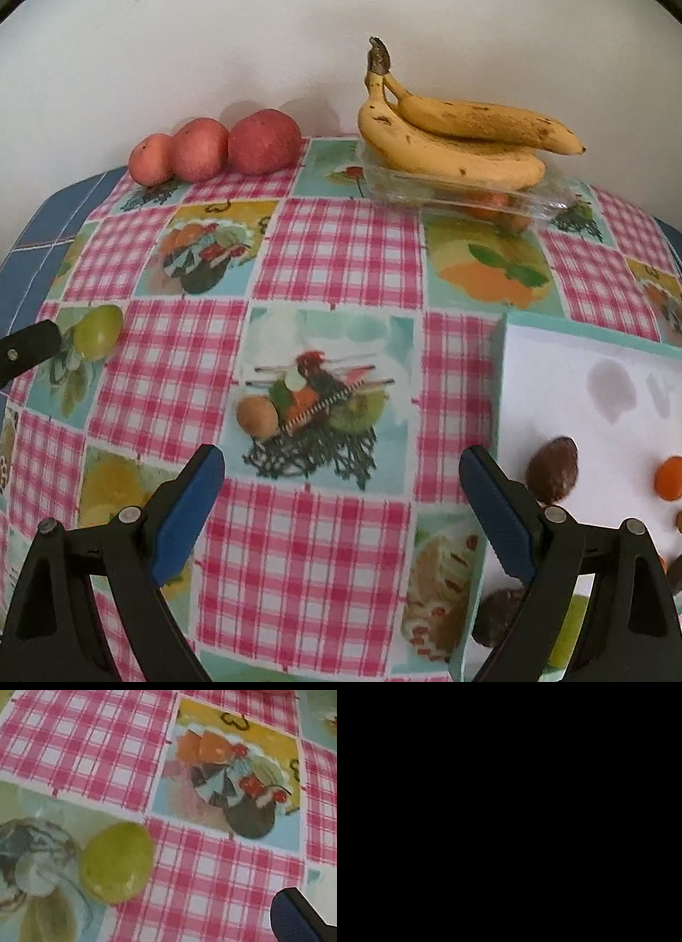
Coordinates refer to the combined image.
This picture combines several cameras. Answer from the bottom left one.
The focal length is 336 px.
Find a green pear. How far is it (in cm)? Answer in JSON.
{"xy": [117, 862], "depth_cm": 17.3}
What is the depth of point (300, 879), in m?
0.212
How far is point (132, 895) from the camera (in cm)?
17.9
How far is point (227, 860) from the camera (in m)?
0.213
